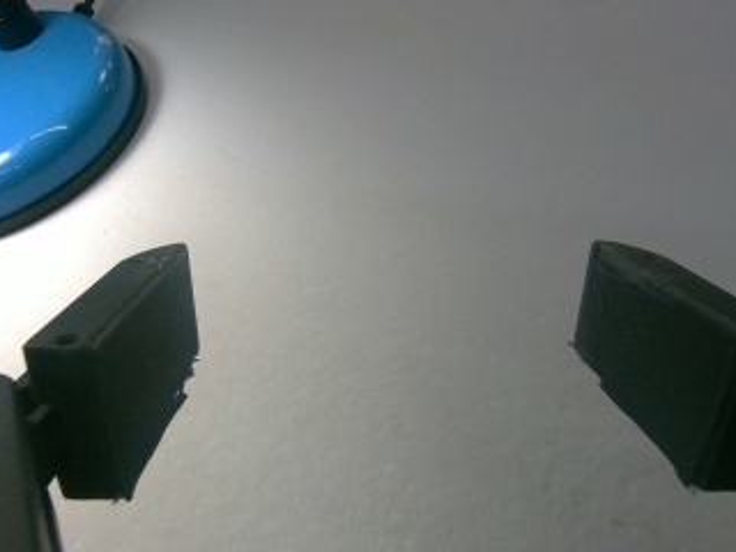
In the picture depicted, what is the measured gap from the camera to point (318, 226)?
18.2 centimetres

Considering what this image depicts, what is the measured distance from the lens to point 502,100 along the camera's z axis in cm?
20.9

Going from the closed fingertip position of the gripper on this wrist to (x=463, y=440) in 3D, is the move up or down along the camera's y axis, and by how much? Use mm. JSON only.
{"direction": "down", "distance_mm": 38}

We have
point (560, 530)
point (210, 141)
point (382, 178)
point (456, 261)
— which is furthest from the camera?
point (210, 141)

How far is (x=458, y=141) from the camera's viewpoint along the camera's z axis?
0.651 ft

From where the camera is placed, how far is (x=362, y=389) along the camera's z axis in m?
0.147

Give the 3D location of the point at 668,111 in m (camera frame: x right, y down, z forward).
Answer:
(0.117, -0.064, 0.197)

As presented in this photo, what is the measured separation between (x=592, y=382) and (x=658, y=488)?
3.0cm

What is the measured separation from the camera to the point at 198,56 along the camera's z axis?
0.825 ft

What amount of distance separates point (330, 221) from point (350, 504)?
96mm

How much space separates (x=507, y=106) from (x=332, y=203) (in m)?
0.084

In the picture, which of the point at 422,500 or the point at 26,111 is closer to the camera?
the point at 422,500

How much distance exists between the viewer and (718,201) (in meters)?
0.172

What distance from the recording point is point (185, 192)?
199 mm

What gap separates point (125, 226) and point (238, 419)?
97 mm

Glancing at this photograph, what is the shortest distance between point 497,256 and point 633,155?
0.228ft

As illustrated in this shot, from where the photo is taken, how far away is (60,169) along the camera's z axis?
19.9 centimetres

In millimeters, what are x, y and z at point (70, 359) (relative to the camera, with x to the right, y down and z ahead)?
(-38, 11, 63)

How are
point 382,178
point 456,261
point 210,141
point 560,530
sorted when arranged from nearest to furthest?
point 560,530, point 456,261, point 382,178, point 210,141

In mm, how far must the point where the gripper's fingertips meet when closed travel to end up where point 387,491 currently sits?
54

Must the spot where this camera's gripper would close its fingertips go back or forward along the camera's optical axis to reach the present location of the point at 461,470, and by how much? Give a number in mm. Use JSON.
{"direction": "forward", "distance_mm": 20}

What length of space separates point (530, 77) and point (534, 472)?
0.162 metres

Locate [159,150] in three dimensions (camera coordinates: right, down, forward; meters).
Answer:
(-0.091, -0.055, 0.215)

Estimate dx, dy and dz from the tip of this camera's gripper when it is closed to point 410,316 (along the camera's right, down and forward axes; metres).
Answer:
(0.008, 0.006, 0.046)

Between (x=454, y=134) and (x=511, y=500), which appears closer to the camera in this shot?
(x=511, y=500)

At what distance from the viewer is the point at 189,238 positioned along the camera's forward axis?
186 millimetres
